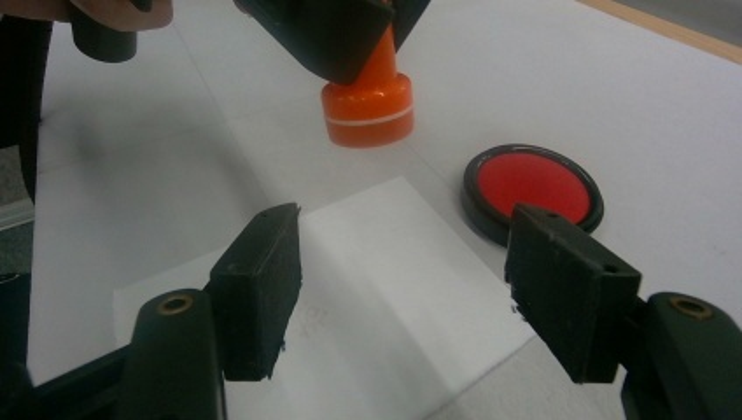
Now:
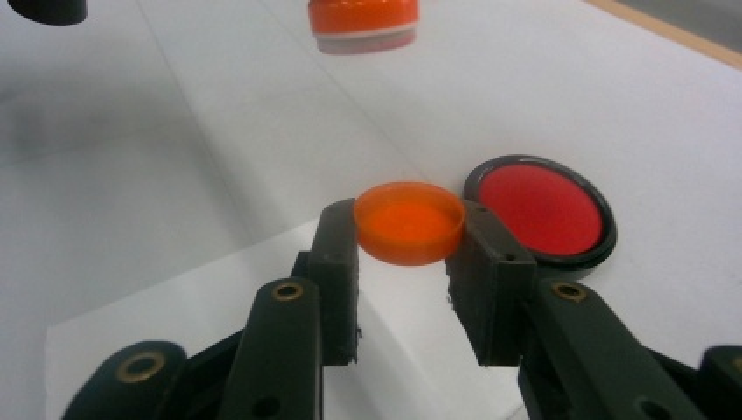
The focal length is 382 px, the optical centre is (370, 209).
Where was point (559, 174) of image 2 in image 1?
[551, 159]
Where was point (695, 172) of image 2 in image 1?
[686, 157]
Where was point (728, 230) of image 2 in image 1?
[714, 207]
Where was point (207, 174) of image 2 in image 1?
[238, 168]
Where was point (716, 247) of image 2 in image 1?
[701, 223]
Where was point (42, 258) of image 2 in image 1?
[105, 237]
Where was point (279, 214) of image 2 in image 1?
[300, 200]
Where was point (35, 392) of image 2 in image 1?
[107, 339]
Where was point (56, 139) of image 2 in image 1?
[111, 142]
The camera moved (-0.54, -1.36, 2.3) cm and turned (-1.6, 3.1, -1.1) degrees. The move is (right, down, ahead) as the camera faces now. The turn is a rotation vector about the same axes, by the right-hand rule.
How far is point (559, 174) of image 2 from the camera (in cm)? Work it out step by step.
Match in image 1: (551, 159)
Lens distortion: small
Without the rotation = (551, 159) rotated by (1.6, -3.1, 1.1) degrees = (528, 153)
Parallax in x = 528 − 559 = -31 px
Pixels from centre = 528 − 370 = 158 px
Depth = (focal length × move right − pixels from centre × move ahead) ÷ parallax = (382 × (-0.54) − 158 × 2.3) ÷ (-31) = (-206.28 − 363.4) ÷ (-31) = -569.68 ÷ (-31) = 18.4 cm
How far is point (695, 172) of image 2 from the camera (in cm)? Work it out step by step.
Match in image 1: (686, 157)
Lens distortion: small
Without the rotation = (686, 157) rotated by (1.6, -3.1, 1.1) degrees = (655, 154)
Parallax in x = 655 − 695 = -40 px
Pixels from centre = 655 − 370 = 285 px
Depth = (focal length × move right − pixels from centre × move ahead) ÷ parallax = (382 × (-0.54) − 285 × 2.3) ÷ (-40) = (-206.28 − 655.5) ÷ (-40) = -861.78 ÷ (-40) = 21.5 cm
